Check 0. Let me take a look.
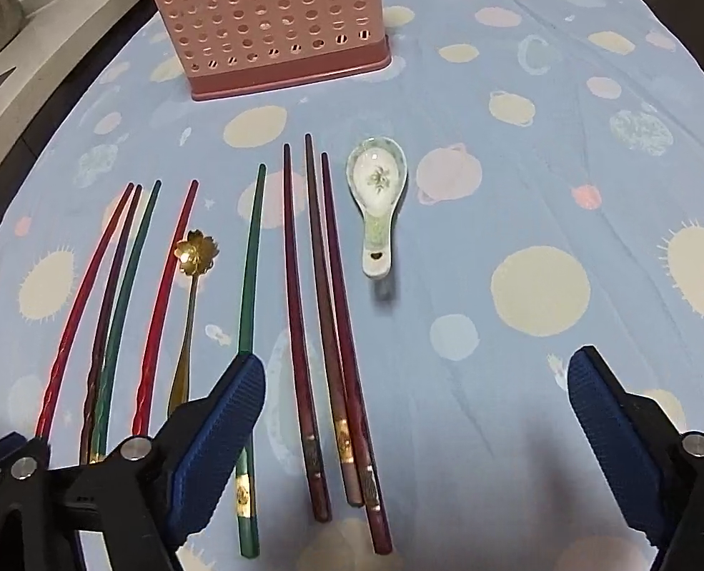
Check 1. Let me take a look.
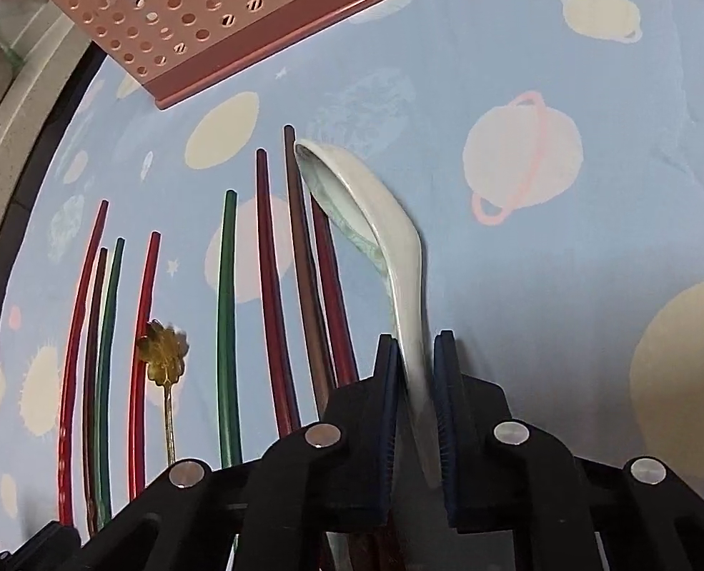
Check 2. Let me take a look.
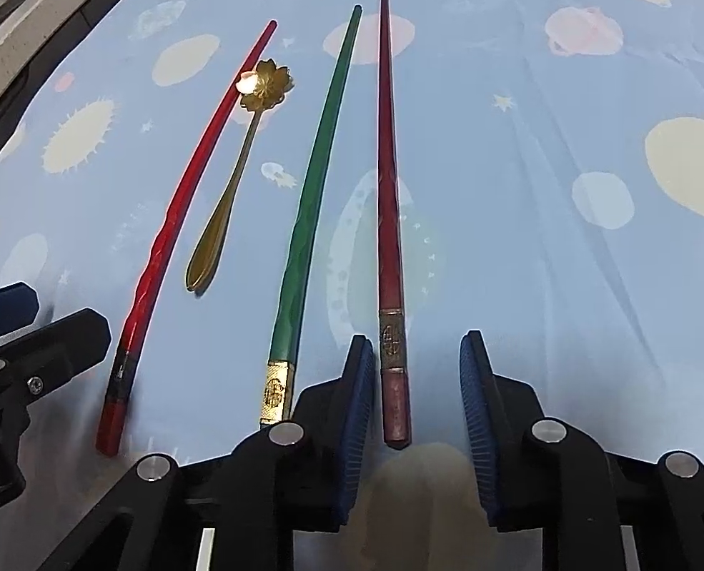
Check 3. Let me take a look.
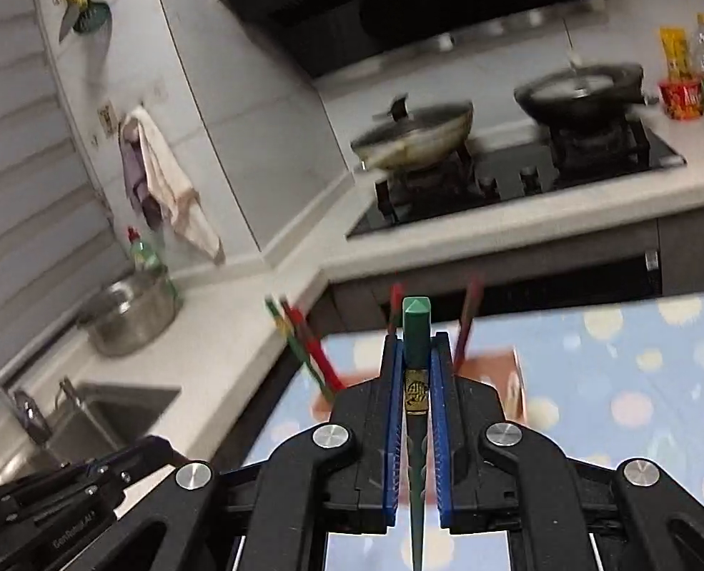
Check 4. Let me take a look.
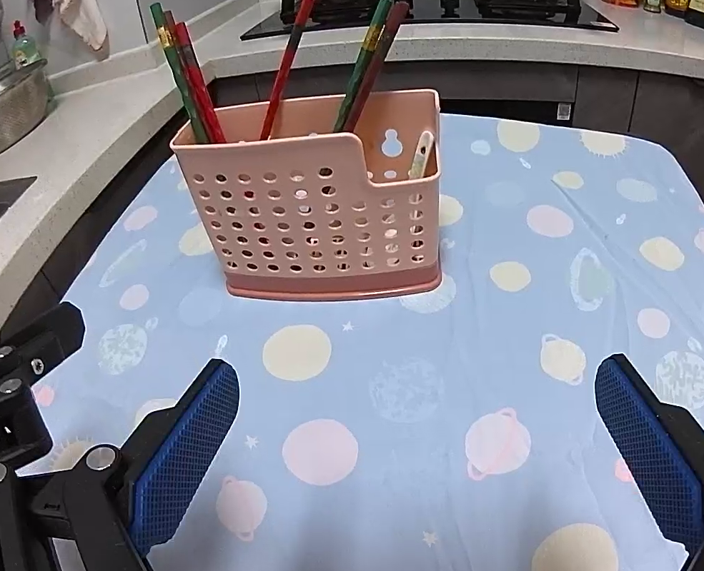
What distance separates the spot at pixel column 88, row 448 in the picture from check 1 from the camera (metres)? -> ~0.189 m
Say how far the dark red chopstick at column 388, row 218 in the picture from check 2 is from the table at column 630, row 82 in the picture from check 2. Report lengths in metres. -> ~0.126 m
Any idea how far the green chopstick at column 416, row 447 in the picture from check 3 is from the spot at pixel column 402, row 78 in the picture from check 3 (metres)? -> ~1.288 m
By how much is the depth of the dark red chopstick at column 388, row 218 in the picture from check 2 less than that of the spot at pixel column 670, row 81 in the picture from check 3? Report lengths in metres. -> 0.694 m
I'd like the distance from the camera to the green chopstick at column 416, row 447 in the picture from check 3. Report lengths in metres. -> ~0.117 m
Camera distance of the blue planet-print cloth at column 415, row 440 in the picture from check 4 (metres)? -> ~0.266 m
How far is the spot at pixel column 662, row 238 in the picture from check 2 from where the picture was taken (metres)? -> ~0.121 m
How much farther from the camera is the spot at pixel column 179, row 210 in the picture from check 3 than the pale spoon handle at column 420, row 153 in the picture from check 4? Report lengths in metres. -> 0.632 m
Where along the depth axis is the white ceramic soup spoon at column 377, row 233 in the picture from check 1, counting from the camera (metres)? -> ~0.136 m
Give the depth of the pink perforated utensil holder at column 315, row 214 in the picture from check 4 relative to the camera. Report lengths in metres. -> ~0.299 m
